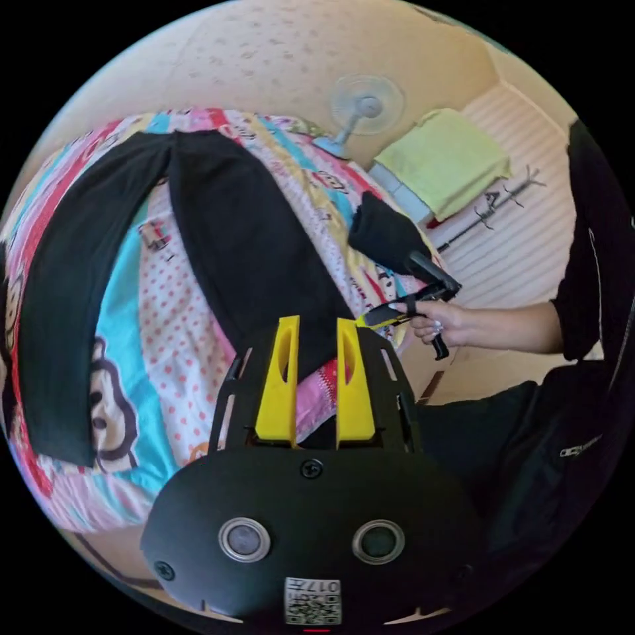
**From this vantage point, how far off is the spot at pixel (342, 307) (millimetres)?**
381 millimetres

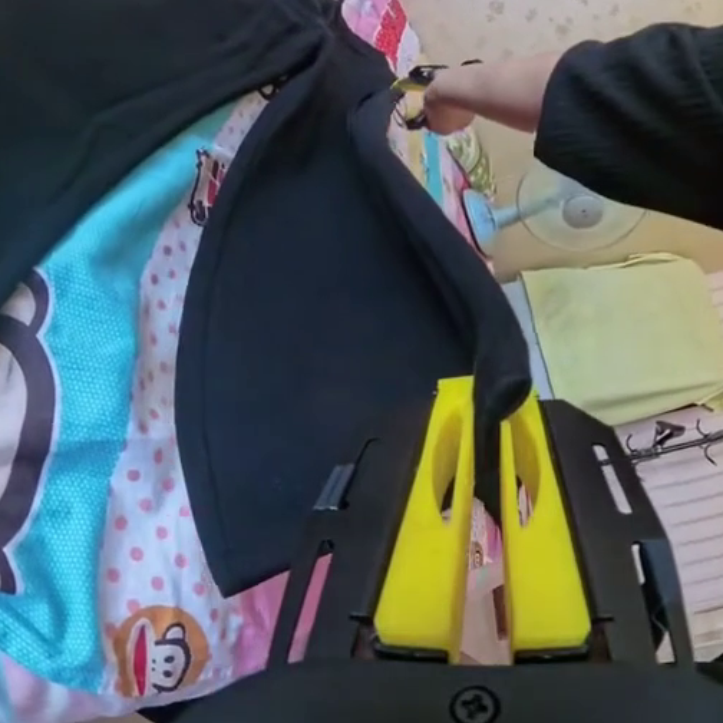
**From this vantage point, how far off is the spot at pixel (352, 610) (millimetres)?**
65 millimetres

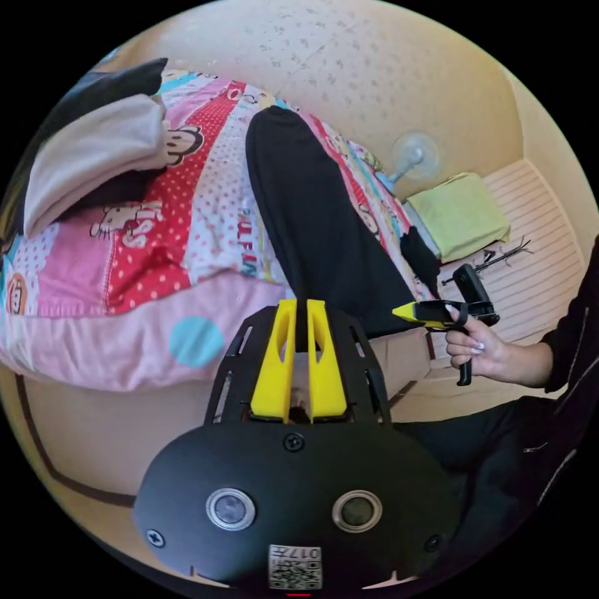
**From this vantage point, how far off is the spot at pixel (325, 368) (millimetres)?**
78 millimetres

